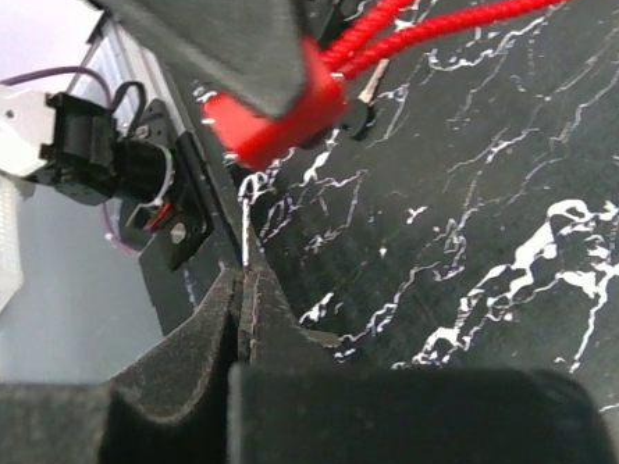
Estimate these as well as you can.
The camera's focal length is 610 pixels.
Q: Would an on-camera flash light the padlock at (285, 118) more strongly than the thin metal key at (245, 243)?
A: yes
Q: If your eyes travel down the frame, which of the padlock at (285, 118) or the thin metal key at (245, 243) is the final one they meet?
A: the thin metal key
